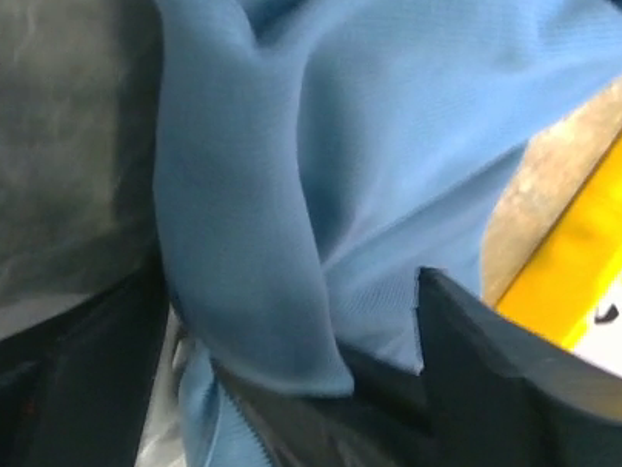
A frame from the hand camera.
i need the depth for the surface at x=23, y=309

12.6 centimeters

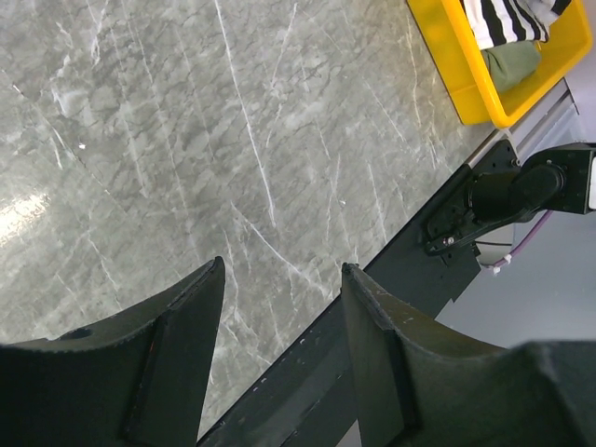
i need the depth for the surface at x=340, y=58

38.8 centimeters

